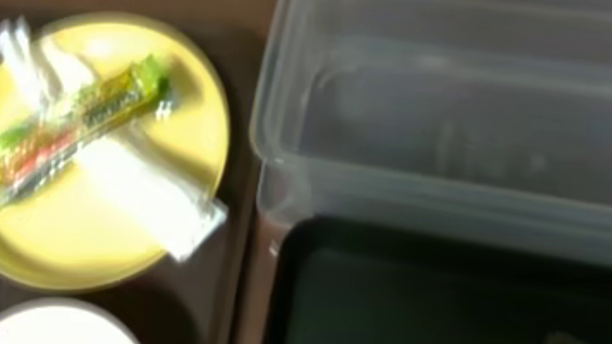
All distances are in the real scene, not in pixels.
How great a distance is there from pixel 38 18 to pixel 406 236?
0.310m

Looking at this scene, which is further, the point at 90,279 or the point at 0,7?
the point at 0,7

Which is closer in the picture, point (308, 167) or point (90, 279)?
point (308, 167)

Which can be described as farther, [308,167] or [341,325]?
[341,325]

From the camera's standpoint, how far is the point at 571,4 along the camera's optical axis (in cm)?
30.8

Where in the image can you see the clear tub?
(532,109)

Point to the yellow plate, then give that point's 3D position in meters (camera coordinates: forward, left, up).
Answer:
(33, 241), at (0.338, 0.173, -0.044)

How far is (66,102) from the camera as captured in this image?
0.326 metres

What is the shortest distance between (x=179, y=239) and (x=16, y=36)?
185 mm

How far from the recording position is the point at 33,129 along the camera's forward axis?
0.322 m

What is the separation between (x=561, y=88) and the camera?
375 mm

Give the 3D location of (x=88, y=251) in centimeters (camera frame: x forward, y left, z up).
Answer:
(33.6, 13.6, -5.0)

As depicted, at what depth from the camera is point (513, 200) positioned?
0.812 ft

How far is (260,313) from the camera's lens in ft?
1.073

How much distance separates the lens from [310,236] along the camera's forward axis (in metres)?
0.327

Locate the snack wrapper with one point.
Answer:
[66,128]

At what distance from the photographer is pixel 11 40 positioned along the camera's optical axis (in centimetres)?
35.5

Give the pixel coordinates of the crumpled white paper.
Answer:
[157,203]

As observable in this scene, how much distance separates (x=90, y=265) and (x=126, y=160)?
0.069 m

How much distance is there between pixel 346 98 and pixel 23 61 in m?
0.218

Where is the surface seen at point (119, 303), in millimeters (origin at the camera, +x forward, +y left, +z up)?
(329, 114, -80)
